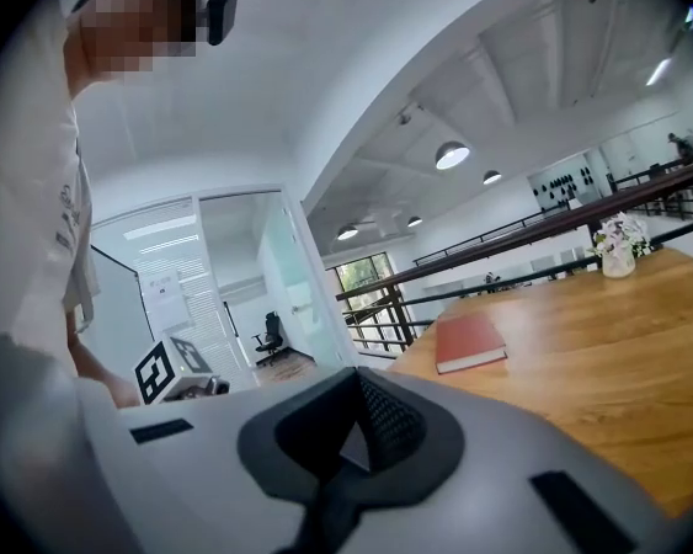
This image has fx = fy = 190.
Query: Who is nearer to the camera, the spot at pixel (x=485, y=235) or the spot at pixel (x=508, y=211)?
Result: the spot at pixel (x=508, y=211)
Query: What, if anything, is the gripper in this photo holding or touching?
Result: Nothing that can be seen.
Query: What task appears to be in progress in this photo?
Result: The task is not clear from the photo.
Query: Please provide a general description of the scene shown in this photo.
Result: The photo shows a bright indoor space with white walls, hanging ceiling lamps and a glass-walled room containing a black office chair. On the right, a wooden table beside dark railings holds a red book and a vase of flowers. A person in a light-coloured top stands at the left, next to an object bearing a black-and-white square marker.
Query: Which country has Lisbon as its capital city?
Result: Lisbon is the capital city of Portugal.
Query: Determine whether the black office chair @ (x=271, y=335) is located at a distance greater than 8 metres from the camera.
Result: no
Query: Distance between the spot at pixel (x=516, y=181) and the black office chair @ (x=271, y=335) please
A rough figure will do.
Result: 8.1 metres
